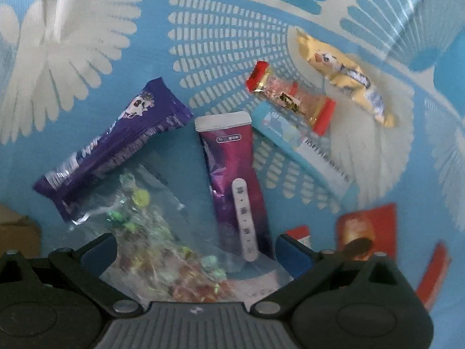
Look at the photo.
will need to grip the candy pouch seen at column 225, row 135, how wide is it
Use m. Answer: 0.033 m
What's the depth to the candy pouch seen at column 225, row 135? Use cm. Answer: 16.8 cm
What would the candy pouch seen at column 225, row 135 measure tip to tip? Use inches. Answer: 4.1 in
